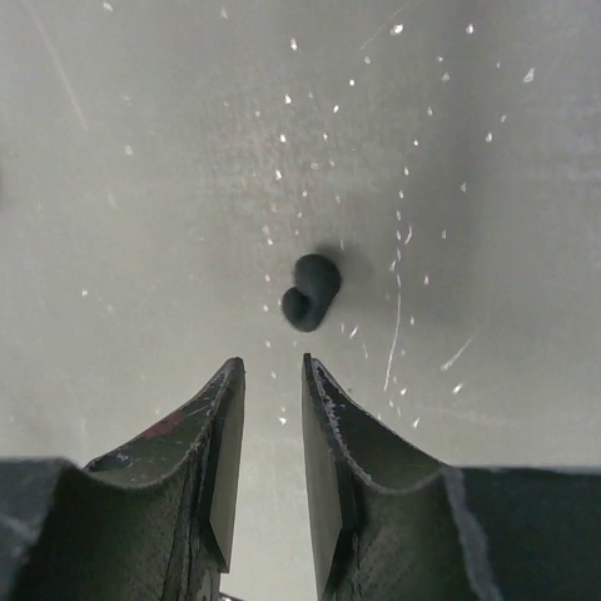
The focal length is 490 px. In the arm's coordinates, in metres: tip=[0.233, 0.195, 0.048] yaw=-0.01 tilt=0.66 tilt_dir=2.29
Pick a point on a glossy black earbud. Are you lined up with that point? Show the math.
Glossy black earbud: at (317, 276)
Where the gripper would land if lowered straight down: (315, 330)
Gap right in the image ≈ 0.001 m
Gap up in the image ≈ 0.021 m
Image right, in the arm's axes = (cos(yaw), sin(yaw)) = (cos(-0.01), sin(-0.01)) = (1.000, -0.010)
Image up, in the arm's axes = (-sin(yaw), cos(yaw)) = (0.010, 1.000)
Move = gap right × image right + gap up × image up = 0.001 × (1.000, -0.010) + 0.021 × (0.010, 1.000) = (0.001, 0.021) m
Target = tip + move = (0.233, 0.195) + (0.001, 0.021) = (0.234, 0.216) m
Distance to move = √(0.001² + 0.021²) = 0.021 m
Lined up (within 0.02 m)? 0.021 ≥ 0.02, so no
